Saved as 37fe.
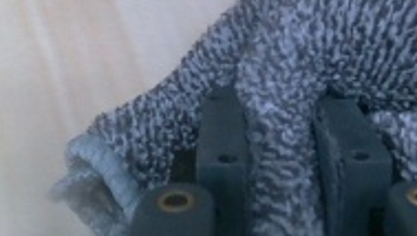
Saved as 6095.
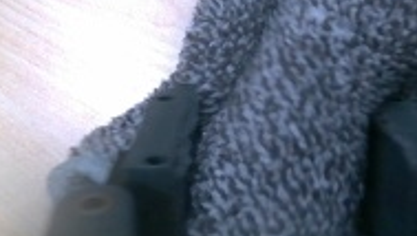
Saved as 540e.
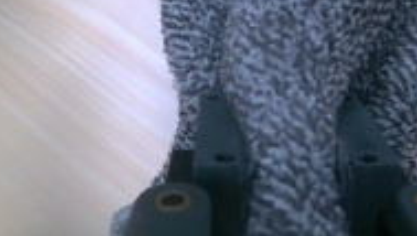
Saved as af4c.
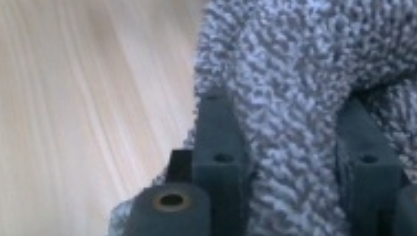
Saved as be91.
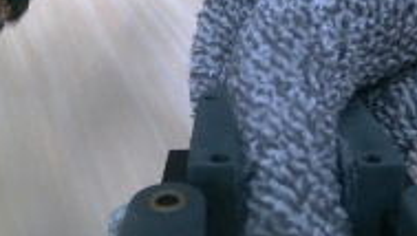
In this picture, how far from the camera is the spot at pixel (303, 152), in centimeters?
8.0 cm.

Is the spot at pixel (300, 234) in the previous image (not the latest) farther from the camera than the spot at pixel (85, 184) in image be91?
No.

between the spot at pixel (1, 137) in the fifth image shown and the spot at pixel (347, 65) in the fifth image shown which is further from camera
The spot at pixel (1, 137) in the fifth image shown.

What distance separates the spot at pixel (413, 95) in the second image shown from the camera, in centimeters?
9.1 cm.

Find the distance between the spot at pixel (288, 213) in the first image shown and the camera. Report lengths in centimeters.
8.2 cm.

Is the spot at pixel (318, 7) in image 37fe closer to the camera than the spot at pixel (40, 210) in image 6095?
Yes.

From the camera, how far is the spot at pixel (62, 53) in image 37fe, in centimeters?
15.3 cm.

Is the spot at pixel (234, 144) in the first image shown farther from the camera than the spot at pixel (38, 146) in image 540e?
No.

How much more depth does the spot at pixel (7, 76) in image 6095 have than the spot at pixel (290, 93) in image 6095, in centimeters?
5.0 cm.

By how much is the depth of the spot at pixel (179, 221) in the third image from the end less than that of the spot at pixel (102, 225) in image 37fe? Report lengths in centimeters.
3.0 cm.

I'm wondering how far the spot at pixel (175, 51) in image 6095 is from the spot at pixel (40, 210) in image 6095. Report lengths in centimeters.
5.3 cm.

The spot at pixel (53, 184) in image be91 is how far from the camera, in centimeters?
24.0 cm.

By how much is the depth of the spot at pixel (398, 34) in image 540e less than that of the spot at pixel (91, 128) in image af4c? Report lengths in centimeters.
13.7 cm.

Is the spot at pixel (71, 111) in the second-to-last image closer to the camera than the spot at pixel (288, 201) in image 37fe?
No.

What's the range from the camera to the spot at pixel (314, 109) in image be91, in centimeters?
8.3 cm.

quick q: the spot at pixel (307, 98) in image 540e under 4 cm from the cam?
No.

